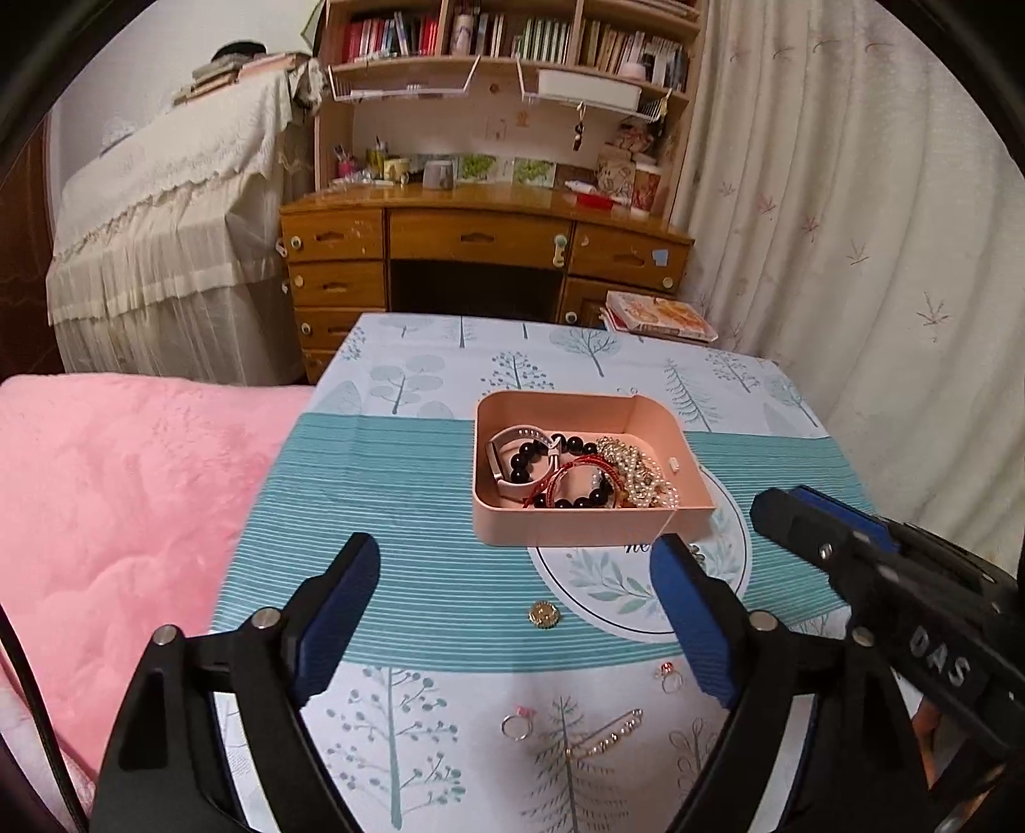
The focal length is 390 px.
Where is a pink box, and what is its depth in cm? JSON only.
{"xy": [639, 420], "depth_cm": 36.5}
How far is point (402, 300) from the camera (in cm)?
116.1
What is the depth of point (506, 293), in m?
1.295
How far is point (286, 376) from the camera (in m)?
1.217
